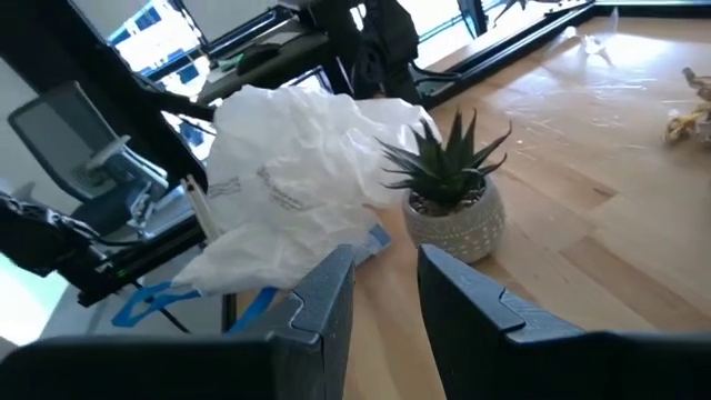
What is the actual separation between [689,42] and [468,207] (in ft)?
1.38

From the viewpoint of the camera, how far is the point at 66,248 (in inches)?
21.43

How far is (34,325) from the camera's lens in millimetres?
2141

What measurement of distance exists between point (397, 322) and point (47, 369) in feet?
1.04

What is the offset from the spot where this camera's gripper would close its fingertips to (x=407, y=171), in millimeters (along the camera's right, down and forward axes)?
(32, -43, 193)

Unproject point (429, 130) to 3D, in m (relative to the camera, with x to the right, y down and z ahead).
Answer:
(0.068, -0.066, 0.335)

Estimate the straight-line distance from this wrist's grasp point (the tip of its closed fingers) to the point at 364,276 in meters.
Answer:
0.29

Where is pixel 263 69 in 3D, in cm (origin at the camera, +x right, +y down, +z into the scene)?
(-21.4, -30.4, 83.0)

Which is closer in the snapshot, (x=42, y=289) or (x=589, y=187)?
(x=589, y=187)

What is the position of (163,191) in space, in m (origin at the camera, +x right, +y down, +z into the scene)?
(-1.145, -0.055, 2.129)

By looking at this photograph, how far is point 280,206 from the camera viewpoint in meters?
0.41

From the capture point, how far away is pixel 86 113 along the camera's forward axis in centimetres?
187.2

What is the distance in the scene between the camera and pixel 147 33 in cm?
281.9

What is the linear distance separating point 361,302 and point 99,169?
214.5 cm

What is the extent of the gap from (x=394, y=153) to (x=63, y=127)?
222.9 centimetres

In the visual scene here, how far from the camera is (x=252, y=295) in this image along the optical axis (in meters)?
0.44

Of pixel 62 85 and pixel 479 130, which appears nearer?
pixel 479 130

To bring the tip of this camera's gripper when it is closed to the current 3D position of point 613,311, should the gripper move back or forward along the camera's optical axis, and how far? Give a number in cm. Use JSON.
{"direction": "forward", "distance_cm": 14.9}

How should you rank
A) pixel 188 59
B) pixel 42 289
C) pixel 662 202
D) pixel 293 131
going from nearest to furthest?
pixel 662 202 → pixel 293 131 → pixel 42 289 → pixel 188 59

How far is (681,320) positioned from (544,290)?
83mm

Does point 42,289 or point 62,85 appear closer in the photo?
point 62,85

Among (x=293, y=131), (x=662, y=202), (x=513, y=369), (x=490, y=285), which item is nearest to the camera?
(x=513, y=369)

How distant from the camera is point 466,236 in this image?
303 mm

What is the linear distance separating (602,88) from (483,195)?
0.980 ft

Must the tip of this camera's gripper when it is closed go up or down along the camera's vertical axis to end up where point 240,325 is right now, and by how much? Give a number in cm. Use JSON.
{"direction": "down", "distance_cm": 10.2}

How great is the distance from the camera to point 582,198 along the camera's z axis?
0.35 m

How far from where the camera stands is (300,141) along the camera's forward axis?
40.4 cm
